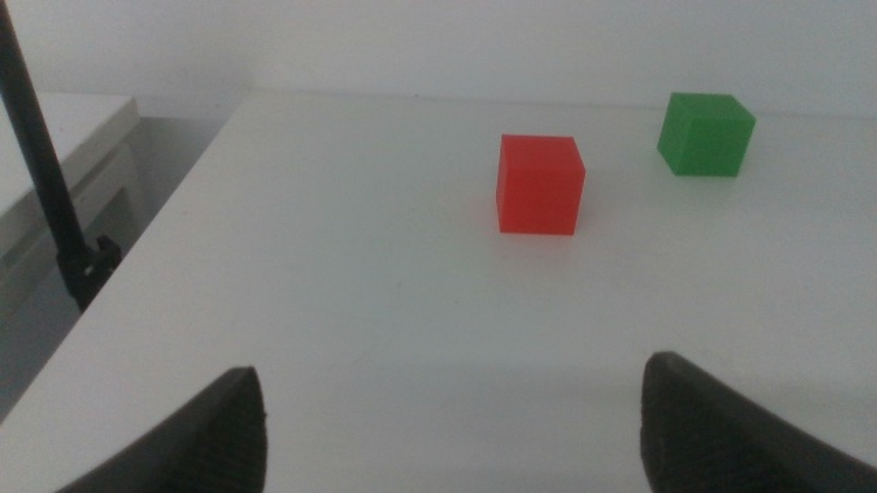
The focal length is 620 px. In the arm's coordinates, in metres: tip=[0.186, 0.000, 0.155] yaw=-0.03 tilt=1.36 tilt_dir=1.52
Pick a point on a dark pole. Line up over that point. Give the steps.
Dark pole: pixel (41, 171)
Going straight down, the gripper lands: below the picture
Error right in the picture ≈ -0.274 m
Error up in the picture ≈ 0.318 m
Picture right, in the arm's axes = (cos(yaw), sin(yaw)) = (cos(-0.03), sin(-0.03)) = (1.000, -0.030)
Picture up, in the arm's axes = (-sin(yaw), cos(yaw)) = (0.030, 1.000)
Move = error right * picture right + error up * picture up = -0.274 * (1.000, -0.030) + 0.318 * (0.030, 1.000) = (-0.264, 0.326) m
Target = tip + move = (0.186, 0.000) + (-0.264, 0.326) = (-0.078, 0.326) m
Length of the move = sqrt((-0.264)^2 + 0.326^2) = 0.419 m
Lined up before moving (within 0.02 m)? 0.419 >= 0.02, so no
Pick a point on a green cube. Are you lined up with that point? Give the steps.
Green cube: pixel (705, 134)
Going straight down, the gripper lands: below the picture
Error right in the picture ≈ 0.212 m
Error up in the picture ≈ 0.364 m
Picture right, in the arm's axes = (cos(yaw), sin(yaw)) = (cos(-0.03), sin(-0.03)) = (1.000, -0.030)
Picture up, in the arm's axes = (-sin(yaw), cos(yaw)) = (0.030, 1.000)
Move = error right * picture right + error up * picture up = 0.212 * (1.000, -0.030) + 0.364 * (0.030, 1.000) = (0.223, 0.358) m
Target = tip + move = (0.186, 0.000) + (0.223, 0.358) = (0.409, 0.358) m
Length of the move = sqrt(0.223^2 + 0.358^2) = 0.422 m
Lined up (within 0.02 m)? 0.422 >= 0.02, so no
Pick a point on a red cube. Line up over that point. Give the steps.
Red cube: pixel (540, 185)
Going straight down, the gripper lands: below the picture
Error right in the picture ≈ 0.070 m
Error up in the picture ≈ 0.275 m
Picture right, in the arm's axes = (cos(yaw), sin(yaw)) = (cos(-0.03), sin(-0.03)) = (1.000, -0.030)
Picture up, in the arm's axes = (-sin(yaw), cos(yaw)) = (0.030, 1.000)
Move = error right * picture right + error up * picture up = 0.070 * (1.000, -0.030) + 0.275 * (0.030, 1.000) = (0.078, 0.273) m
Target = tip + move = (0.186, 0.000) + (0.078, 0.273) = (0.264, 0.273) m
Length of the move = sqrt(0.078^2 + 0.273^2) = 0.284 m
Lined up before moving (within 0.02 m)? 0.284 >= 0.02, so no
